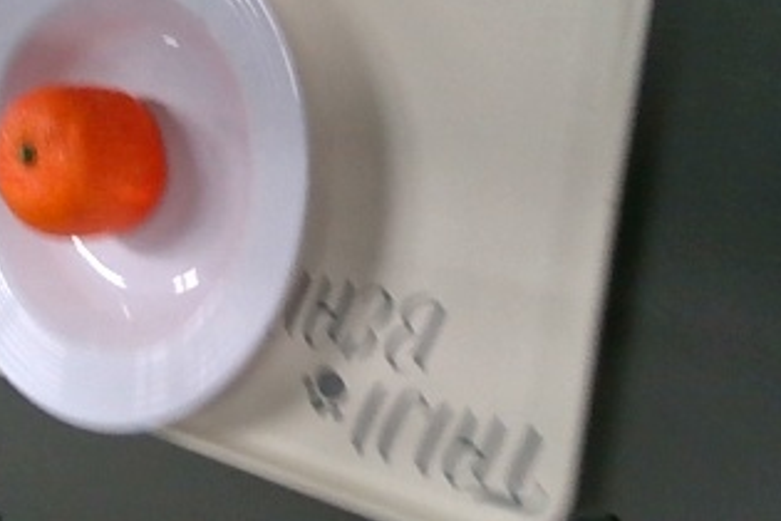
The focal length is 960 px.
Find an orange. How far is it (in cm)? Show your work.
Pixel: (80, 150)
Edge pixels: (79, 85), (79, 234)
Size in the image = 234 - 85 = 149 px
True size: about 6.2 cm
Depth = focal length * true size / size in the image = 960 * 6.2 / 149 = 39.9 cm
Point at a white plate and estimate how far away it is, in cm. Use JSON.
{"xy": [117, 331], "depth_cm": 43.2}
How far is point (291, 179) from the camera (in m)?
0.385
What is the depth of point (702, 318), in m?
0.313
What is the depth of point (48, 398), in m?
0.435
